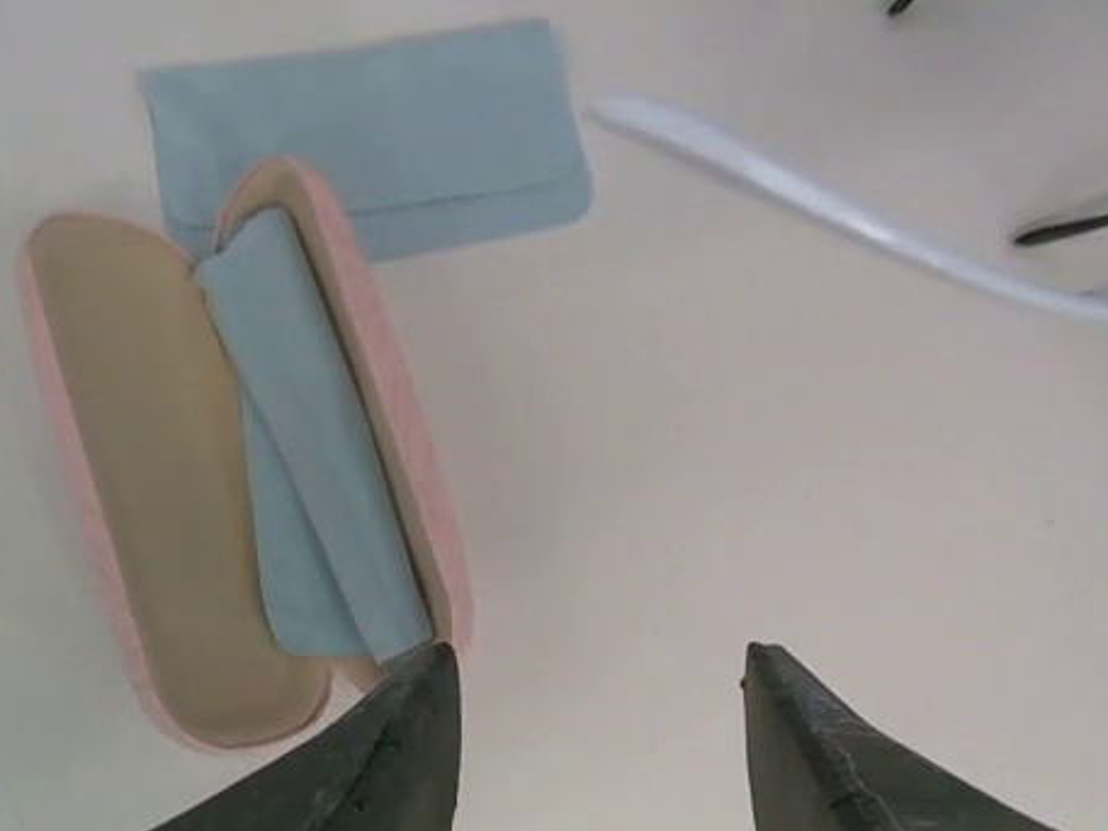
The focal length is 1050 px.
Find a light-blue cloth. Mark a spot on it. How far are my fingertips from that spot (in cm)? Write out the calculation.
Where the fingertips would meet: at (601, 670), depth: about 14.9 cm
Light-blue cloth: at (431, 125), depth: about 35.0 cm
Ahead = object depth - fingertip depth = 35.0 - 14.9 = 20.1 cm
Right of the fingertips: about -6.0 cm
Down from the fingertips: about -15.9 cm
Total distance = sqrt(ahead^2 + right^2 + down^2) = sqrt(20.1^2 + (-6.0)^2 + (-15.9)^2) = 26.3 cm
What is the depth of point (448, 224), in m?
0.345
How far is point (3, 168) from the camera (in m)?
0.332
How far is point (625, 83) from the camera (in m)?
0.361
